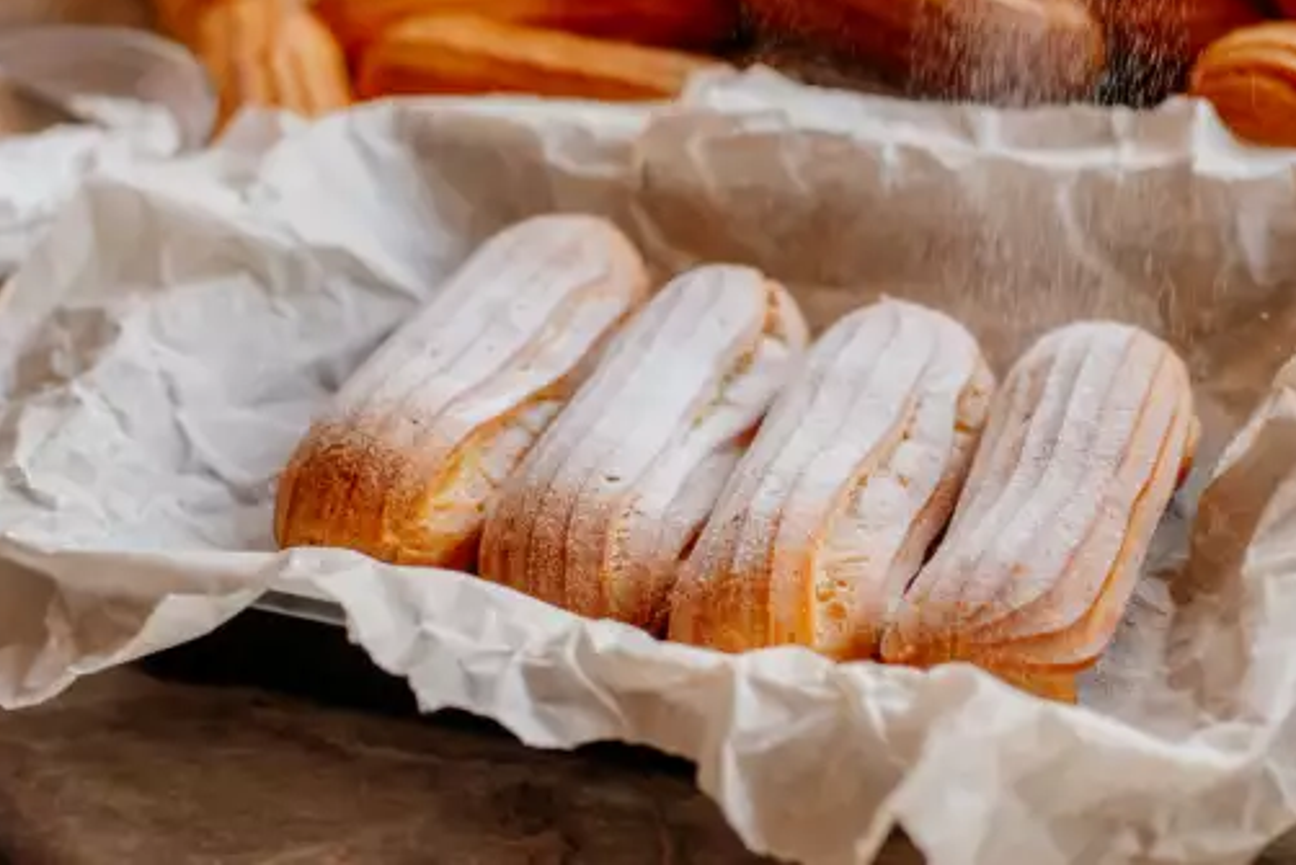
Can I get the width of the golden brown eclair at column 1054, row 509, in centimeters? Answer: approx. 4.6 cm
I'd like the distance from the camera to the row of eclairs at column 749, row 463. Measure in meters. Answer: approx. 0.725 m
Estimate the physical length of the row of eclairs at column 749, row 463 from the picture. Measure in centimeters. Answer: approx. 21.5 cm
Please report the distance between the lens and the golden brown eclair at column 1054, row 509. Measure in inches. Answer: approx. 27.5 in
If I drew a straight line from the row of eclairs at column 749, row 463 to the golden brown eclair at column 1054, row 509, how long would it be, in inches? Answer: approx. 3.1 in
